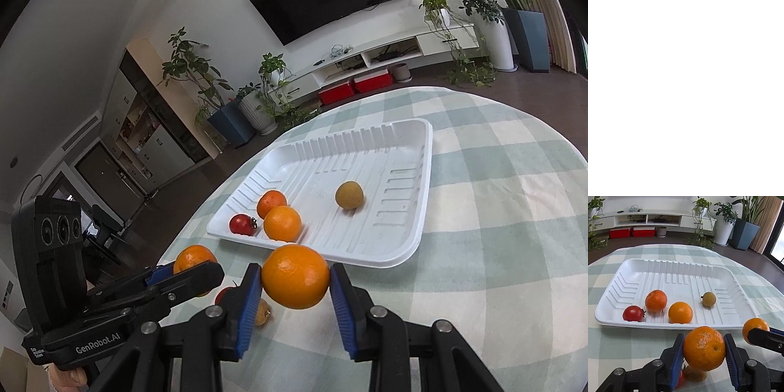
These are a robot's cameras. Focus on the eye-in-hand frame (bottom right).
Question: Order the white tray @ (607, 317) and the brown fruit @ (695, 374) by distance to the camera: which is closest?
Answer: The brown fruit.

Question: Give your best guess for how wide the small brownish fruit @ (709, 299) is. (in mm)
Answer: 29 millimeters.

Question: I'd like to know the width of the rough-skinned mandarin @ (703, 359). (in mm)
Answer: 35 millimeters.

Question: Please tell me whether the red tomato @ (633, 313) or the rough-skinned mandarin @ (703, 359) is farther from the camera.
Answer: The red tomato.

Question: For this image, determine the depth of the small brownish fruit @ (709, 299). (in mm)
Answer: 253 millimeters.

